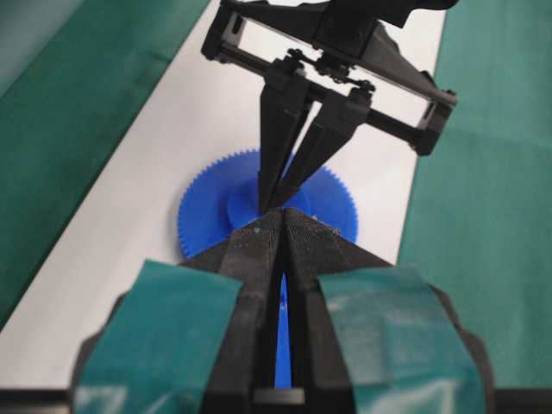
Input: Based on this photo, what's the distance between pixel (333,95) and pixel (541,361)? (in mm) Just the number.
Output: 202
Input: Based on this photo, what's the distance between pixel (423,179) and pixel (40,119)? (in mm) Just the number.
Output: 293
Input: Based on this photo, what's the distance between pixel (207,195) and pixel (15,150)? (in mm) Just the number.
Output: 150
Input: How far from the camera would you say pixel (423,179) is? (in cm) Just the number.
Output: 40.4
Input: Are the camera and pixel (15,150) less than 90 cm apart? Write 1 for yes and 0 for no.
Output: 1
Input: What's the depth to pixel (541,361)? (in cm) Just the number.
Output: 32.3
